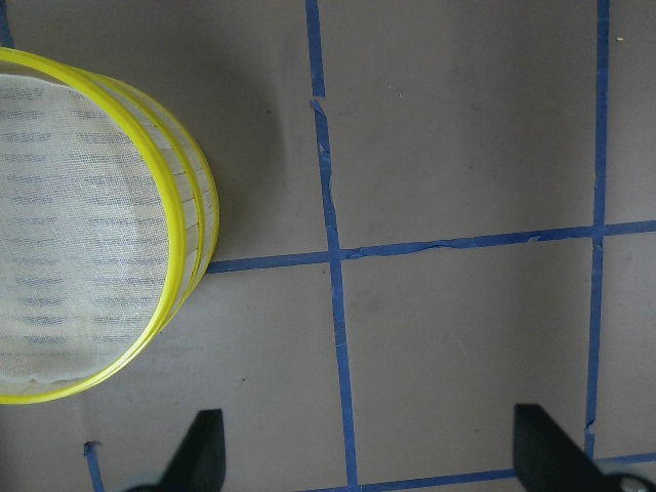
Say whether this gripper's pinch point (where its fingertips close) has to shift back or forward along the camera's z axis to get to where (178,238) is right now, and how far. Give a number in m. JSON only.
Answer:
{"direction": "forward", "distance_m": 0.127}

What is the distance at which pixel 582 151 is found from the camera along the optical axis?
1.334 ft

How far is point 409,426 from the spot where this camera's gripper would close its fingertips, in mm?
325

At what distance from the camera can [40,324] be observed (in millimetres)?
334

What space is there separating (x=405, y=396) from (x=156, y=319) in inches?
10.05

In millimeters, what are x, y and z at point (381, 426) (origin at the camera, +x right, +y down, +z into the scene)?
(49, 173, 456)

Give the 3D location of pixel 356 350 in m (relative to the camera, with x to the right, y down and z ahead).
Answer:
(0.024, 0.096, 0.438)

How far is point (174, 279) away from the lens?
292mm

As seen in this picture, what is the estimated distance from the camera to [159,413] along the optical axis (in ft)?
1.459

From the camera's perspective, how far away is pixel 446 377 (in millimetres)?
448

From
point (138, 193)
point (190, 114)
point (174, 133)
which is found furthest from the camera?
point (190, 114)

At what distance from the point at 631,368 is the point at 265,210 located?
0.376m

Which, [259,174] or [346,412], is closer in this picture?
[259,174]

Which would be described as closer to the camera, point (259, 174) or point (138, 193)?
point (138, 193)

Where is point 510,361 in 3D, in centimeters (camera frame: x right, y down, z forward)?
(16.9, 10.8, 44.6)

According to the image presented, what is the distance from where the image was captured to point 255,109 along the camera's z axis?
390 millimetres

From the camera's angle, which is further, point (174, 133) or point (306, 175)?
point (306, 175)

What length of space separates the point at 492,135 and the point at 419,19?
0.111 m

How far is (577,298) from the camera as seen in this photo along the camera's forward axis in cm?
43.5

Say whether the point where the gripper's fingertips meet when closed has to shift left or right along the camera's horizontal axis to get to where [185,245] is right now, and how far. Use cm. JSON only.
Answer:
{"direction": "left", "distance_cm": 10.1}

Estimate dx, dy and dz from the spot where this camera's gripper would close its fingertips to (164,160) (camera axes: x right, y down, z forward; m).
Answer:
(-0.111, -0.109, 0.127)

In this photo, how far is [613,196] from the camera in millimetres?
416

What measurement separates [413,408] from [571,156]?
268 mm

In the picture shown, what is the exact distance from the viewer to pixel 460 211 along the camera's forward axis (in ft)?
1.358

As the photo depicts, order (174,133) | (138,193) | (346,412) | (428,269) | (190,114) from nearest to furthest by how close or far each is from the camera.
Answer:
(138,193)
(174,133)
(190,114)
(428,269)
(346,412)

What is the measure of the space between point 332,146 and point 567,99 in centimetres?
20.0

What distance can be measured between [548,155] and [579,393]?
23.0 cm
